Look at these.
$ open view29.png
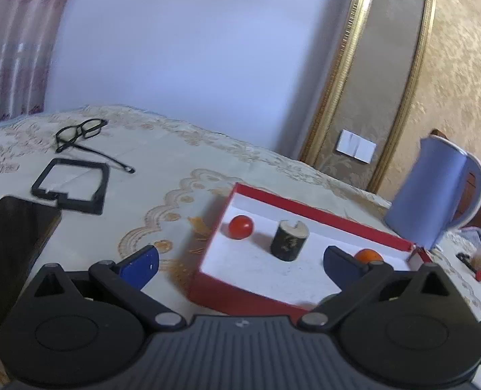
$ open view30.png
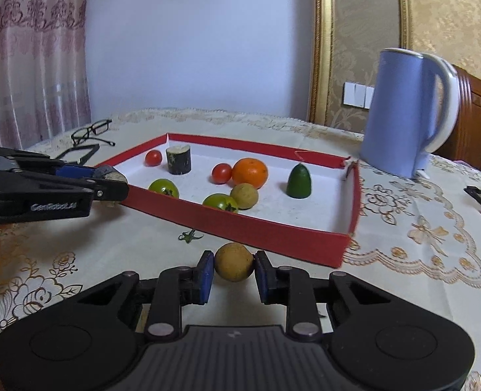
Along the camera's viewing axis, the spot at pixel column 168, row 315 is 6 cm out.
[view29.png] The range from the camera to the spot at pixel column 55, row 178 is 25 cm.
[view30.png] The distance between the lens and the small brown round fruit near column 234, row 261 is 13 cm.
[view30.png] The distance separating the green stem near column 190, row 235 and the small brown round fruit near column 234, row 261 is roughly 10 cm.
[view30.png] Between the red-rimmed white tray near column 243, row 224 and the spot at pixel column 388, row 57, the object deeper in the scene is the spot at pixel column 388, row 57.
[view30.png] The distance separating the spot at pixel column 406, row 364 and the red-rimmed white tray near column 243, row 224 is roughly 17 cm.
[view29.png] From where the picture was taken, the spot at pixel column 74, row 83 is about 86 cm away.
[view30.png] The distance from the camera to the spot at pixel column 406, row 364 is 4 cm.
